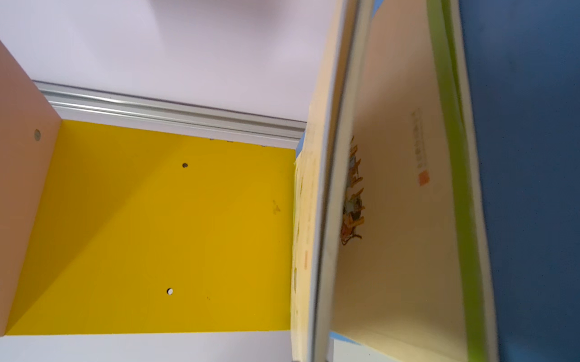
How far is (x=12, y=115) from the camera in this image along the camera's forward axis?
0.262 metres

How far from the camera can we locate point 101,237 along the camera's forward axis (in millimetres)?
316

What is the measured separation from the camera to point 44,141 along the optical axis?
1.008 feet

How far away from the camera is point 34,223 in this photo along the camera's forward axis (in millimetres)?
301

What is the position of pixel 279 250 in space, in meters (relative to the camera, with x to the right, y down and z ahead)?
(-0.011, 0.077, 0.349)

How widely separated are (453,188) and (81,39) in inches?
21.36

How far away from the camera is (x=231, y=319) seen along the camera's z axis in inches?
12.43

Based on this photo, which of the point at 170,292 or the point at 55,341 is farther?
the point at 55,341

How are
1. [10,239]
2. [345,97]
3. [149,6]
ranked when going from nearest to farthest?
[345,97], [10,239], [149,6]

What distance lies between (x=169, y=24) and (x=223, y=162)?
198 millimetres

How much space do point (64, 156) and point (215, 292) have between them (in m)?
0.206

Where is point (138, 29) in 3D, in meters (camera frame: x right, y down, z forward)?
(-0.204, -0.190, 0.441)

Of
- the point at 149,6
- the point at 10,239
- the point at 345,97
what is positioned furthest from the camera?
the point at 149,6

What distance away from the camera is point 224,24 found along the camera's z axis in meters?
0.424

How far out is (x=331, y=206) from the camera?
0.225 ft

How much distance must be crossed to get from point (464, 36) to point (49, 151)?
36.6 centimetres

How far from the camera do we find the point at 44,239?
0.302 metres

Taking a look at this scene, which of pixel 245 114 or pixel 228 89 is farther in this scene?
pixel 245 114

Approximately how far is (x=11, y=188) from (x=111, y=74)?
0.342 metres

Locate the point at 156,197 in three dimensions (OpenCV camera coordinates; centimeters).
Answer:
(-14.5, 1.8, 34.1)

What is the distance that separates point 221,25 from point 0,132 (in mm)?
272

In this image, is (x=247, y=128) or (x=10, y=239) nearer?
(x=10, y=239)

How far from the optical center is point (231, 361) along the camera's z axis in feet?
1.943
